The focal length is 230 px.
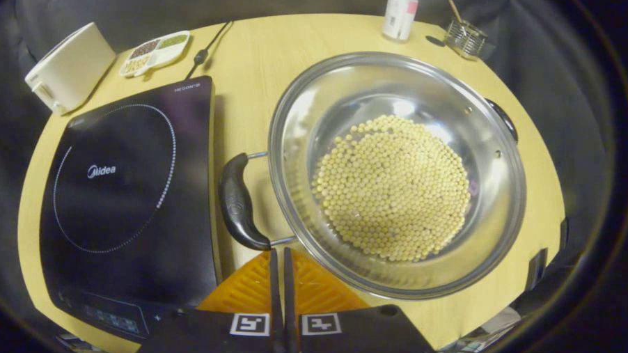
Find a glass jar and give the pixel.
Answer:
[465, 35]

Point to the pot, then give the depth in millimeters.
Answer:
[396, 173], 243 millimeters

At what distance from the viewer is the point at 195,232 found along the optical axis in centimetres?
15.2

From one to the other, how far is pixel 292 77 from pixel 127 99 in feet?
0.783

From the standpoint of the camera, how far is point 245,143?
0.809 feet

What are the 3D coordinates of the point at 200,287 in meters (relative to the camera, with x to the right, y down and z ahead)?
(-0.080, 0.099, 0.134)

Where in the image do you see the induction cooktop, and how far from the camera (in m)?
(131, 198), 0.149 m

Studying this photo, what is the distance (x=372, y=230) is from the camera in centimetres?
21.4

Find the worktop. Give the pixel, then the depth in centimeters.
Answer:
(248, 55), 32.8 centimeters

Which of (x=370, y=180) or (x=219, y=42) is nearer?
(x=370, y=180)

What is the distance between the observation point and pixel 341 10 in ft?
1.402

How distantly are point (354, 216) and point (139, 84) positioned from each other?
42.4 cm

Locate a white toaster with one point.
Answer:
(68,69)

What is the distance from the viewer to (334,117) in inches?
9.35

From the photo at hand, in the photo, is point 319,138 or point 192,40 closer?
point 319,138

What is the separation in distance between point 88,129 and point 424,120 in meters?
0.439

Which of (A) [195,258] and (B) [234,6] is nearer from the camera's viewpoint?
(A) [195,258]

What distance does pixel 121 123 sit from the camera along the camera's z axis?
17.6 cm

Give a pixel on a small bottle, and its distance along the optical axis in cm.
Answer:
(401,9), 29.5 cm

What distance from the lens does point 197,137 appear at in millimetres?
187

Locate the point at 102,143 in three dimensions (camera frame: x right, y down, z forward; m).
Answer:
(-0.230, -0.037, 0.161)

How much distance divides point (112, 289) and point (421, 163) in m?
0.358

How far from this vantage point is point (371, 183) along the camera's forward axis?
236mm
